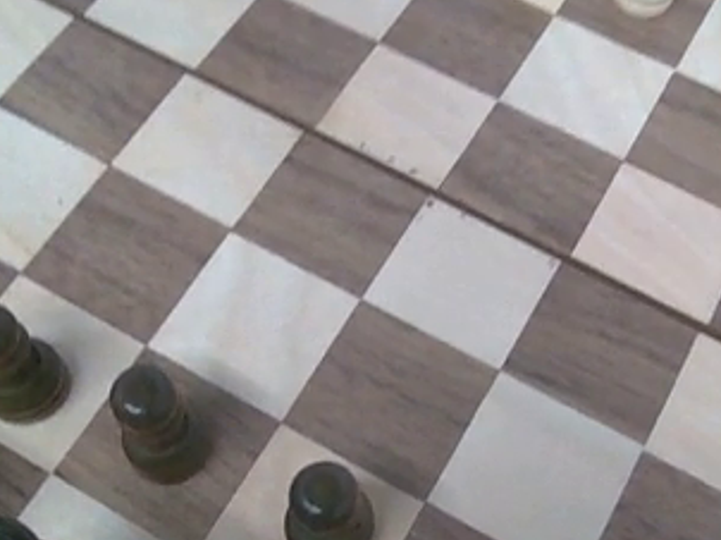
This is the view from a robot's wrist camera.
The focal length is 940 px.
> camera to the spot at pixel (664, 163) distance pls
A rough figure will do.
around 203 mm
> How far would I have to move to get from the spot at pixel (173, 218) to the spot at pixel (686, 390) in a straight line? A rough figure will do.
around 108 mm
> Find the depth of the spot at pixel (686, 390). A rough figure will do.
around 177 mm
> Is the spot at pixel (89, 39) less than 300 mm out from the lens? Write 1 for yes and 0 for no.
1
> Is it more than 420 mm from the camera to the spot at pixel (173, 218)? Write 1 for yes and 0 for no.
0
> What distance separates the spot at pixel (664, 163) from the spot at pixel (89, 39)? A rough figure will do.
around 130 mm
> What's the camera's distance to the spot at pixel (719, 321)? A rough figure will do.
around 184 mm
